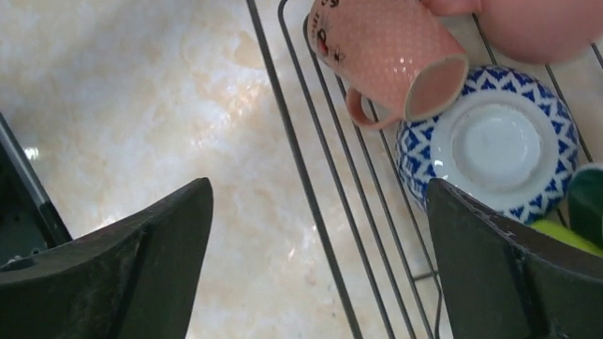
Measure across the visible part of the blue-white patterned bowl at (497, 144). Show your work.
True size ≈ 10.3 cm
Edge pixels: (399, 130), (578, 153)
Apparent size = √((578 - 399)² + (153 - 130)²) = 180 px
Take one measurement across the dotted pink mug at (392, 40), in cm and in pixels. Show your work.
True size ≈ 6.3 cm
Edge pixels: (337, 73), (434, 17)
Apparent size = √((434 - 337)² + (73 - 17)²) = 112 px
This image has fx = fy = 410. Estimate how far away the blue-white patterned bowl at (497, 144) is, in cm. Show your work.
Depth = focal length × true size / apparent size = 410 × 10.3 / 180 = 23.5 cm
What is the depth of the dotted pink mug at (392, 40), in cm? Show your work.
Depth = focal length × true size / apparent size = 410 × 6.3 / 112 = 23.1 cm
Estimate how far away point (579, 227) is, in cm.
21.9
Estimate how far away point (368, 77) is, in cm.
22.1
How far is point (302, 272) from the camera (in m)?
0.321
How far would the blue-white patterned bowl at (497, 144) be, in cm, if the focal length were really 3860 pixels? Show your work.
Depth = focal length × true size / apparent size = 3860 × 10.3 / 180 = 220.9 cm
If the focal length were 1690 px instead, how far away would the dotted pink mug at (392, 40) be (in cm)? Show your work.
Depth = focal length × true size / apparent size = 1690 × 6.3 / 112 = 95.1 cm
